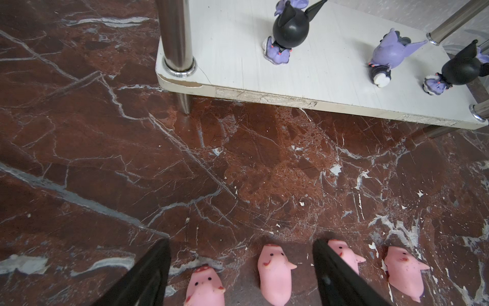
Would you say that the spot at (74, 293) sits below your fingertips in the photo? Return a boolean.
True.

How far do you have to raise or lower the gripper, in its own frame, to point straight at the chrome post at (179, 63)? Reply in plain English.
The up/down move of the end effector in its own frame that lines it up with the chrome post at (179, 63) is 8.5 cm up.

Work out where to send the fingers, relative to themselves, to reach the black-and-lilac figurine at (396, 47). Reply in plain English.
Looks like 19.0 cm right, 10.1 cm up and 18.2 cm forward.

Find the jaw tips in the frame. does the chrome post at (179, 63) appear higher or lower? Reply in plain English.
The chrome post at (179, 63) is higher in the frame.

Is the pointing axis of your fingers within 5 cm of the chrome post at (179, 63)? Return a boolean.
False

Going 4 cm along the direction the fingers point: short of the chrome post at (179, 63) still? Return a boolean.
True

